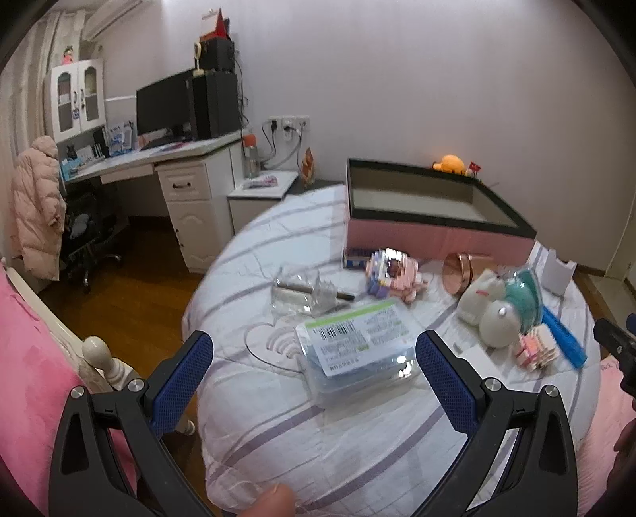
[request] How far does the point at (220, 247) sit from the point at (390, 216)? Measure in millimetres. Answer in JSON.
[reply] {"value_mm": 1110}
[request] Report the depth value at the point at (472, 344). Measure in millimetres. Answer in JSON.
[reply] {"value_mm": 179}
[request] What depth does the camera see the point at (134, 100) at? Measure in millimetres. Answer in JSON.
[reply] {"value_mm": 1214}
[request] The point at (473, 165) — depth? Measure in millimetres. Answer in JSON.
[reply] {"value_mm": 1172}
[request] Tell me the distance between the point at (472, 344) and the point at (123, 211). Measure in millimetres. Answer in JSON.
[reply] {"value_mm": 2710}
